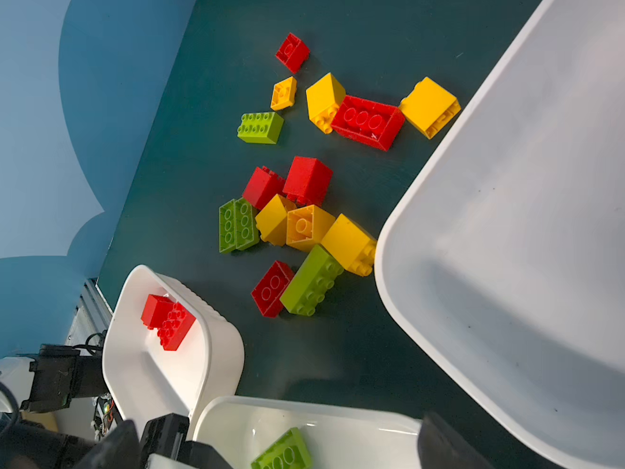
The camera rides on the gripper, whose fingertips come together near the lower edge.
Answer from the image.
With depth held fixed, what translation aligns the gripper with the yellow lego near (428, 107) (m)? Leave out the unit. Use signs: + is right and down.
(0.135, -0.068)
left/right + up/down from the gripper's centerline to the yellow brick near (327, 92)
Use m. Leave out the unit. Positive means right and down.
(0.062, -0.077)
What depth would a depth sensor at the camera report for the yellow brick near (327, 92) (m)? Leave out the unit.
0.329
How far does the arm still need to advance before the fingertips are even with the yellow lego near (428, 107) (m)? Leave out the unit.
0.226
